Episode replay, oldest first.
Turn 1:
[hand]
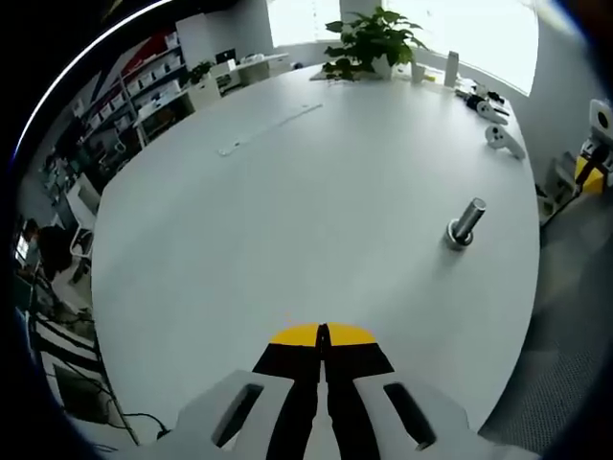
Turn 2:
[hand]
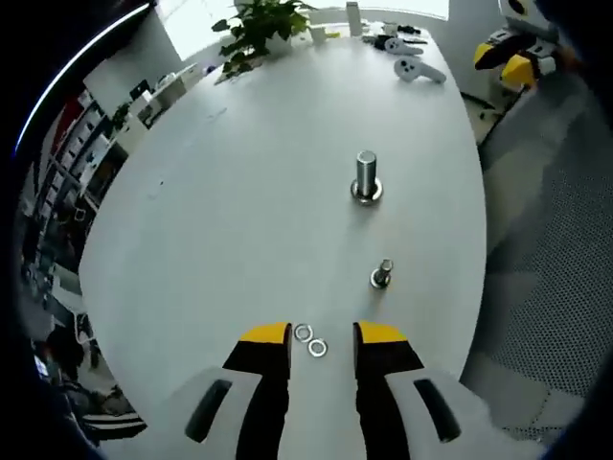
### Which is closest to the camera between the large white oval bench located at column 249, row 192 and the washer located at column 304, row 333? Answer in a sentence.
Of the large white oval bench located at column 249, row 192 and the washer located at column 304, row 333, the lower depth value goes to the washer.

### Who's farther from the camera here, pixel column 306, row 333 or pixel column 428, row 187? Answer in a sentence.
In terms of distance to the camera, between pixel column 306, row 333 and pixel column 428, row 187 the larger belongs to pixel column 428, row 187.

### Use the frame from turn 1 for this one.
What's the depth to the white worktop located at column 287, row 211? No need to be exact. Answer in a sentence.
Along the camera's viewing axis, the white worktop located at column 287, row 211 is 26 cm out.

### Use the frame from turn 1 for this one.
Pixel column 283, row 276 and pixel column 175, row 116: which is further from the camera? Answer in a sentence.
From the camera's viewpoint, the farther of pixel column 283, row 276 and pixel column 175, row 116 is pixel column 175, row 116.

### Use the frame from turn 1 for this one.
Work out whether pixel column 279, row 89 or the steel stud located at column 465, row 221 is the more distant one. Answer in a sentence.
For pixel column 279, row 89 versus the steel stud located at column 465, row 221, the deeper object is pixel column 279, row 89.

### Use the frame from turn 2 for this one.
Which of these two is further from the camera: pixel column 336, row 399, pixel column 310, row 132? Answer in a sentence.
Checking pixel column 336, row 399 against pixel column 310, row 132, the farther from the camera turns out to be pixel column 310, row 132.

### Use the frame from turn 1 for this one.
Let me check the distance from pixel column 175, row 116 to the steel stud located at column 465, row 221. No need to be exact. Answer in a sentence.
Between pixel column 175, row 116 and the steel stud located at column 465, row 221, the distance is 450 cm.

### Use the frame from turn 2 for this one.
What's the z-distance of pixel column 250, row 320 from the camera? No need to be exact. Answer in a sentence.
Along the camera's viewing axis, pixel column 250, row 320 is 20 cm out.

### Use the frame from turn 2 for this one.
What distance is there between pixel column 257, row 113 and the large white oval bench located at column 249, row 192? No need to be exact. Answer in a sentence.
Measured in 3D, the distance from pixel column 257, row 113 to the large white oval bench located at column 249, row 192 is 23 cm.

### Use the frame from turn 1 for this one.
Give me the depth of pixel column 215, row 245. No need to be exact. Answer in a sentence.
Looking through the camera, pixel column 215, row 245 is about 24 cm away.

